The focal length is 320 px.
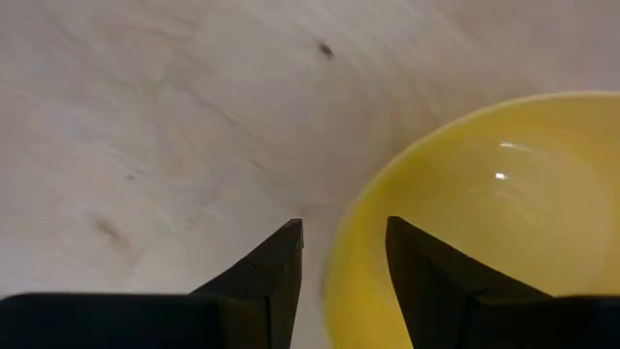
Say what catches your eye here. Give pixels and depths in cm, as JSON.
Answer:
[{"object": "plain yellow bowl", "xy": [476, 213], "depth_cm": 12.5}]

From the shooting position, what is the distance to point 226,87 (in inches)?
4.88

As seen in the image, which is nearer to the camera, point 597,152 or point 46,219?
point 597,152

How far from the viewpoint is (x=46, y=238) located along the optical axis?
0.156m

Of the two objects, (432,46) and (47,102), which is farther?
(47,102)

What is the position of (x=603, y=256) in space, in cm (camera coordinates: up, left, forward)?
(-3.1, -11.4, 12.2)

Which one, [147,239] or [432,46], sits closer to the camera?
[432,46]

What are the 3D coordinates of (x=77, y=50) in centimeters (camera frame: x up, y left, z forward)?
(5.2, 9.7, 12.8)

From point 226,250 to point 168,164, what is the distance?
0.152 ft

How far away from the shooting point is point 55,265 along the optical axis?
159 mm

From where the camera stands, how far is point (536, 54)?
107mm

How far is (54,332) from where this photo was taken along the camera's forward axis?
36mm

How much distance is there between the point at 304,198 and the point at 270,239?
48 millimetres

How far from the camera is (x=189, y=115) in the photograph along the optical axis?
129 mm

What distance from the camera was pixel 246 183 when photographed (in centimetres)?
13.4

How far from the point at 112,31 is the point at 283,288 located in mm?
123

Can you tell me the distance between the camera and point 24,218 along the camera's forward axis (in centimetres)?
15.4

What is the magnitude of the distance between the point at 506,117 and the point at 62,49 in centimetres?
17.7
